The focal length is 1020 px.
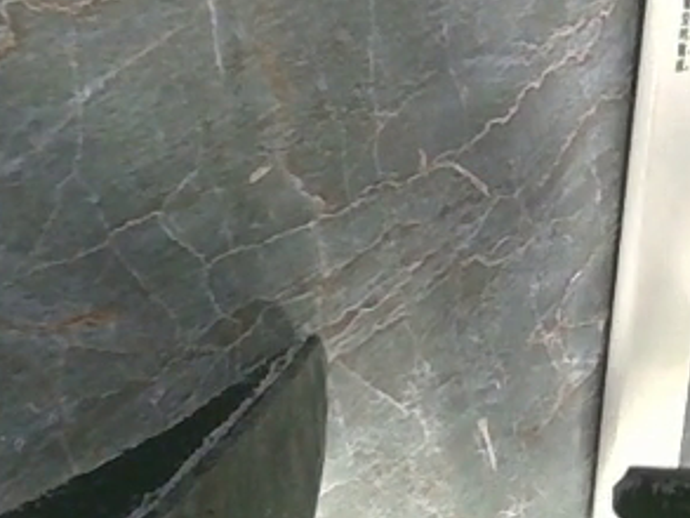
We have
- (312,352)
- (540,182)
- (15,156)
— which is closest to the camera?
(15,156)

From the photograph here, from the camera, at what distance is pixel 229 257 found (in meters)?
0.143

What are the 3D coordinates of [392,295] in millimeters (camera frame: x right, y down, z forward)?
(8, 6, 163)

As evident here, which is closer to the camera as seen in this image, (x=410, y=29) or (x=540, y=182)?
(x=410, y=29)

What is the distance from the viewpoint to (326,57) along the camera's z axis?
0.470 feet

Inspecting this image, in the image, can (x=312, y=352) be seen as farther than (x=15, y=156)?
Yes

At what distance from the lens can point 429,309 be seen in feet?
0.557

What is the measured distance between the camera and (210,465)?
0.331ft

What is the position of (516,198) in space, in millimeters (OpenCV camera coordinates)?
(30, -11, 176)

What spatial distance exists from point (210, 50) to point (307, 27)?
0.048 ft

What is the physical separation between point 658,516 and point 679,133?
7.7cm

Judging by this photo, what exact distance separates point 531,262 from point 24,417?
90 millimetres

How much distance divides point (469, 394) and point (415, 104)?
0.183ft

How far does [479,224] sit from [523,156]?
1.5 centimetres

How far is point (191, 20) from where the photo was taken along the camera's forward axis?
0.130 metres

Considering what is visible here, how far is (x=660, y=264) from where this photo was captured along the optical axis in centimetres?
20.9

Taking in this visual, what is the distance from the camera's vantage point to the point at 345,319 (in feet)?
0.522

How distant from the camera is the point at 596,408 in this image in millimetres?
208

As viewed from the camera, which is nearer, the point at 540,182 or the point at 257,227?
the point at 257,227

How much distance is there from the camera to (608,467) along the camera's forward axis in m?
0.218

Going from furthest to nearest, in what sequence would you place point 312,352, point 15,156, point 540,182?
point 540,182 > point 312,352 > point 15,156

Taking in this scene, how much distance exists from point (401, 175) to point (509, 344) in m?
0.045

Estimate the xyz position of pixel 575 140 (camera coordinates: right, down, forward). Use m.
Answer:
(0.042, -0.022, 0.181)
